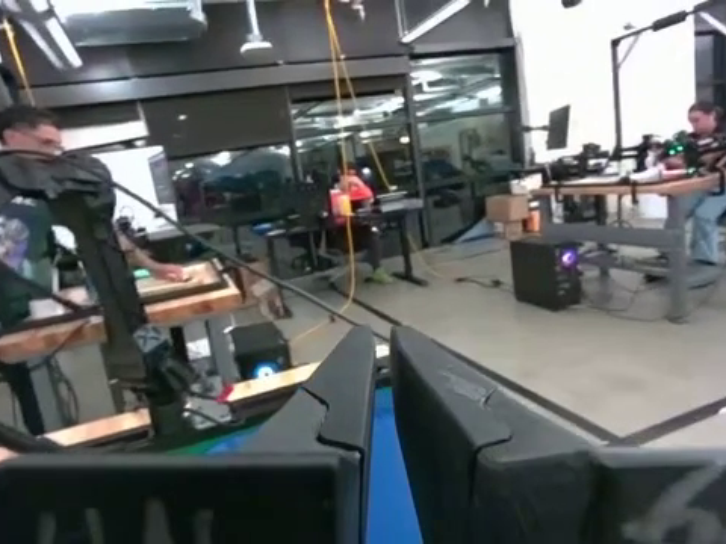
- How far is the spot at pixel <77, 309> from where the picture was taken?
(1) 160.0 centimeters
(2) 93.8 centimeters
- 1
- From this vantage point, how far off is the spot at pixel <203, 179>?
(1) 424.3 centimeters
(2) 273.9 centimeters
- 1
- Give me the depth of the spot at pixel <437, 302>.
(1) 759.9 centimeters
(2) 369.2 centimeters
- 2
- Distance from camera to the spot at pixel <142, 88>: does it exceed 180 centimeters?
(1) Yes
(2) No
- 1
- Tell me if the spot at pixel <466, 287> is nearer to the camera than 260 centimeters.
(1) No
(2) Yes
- 1
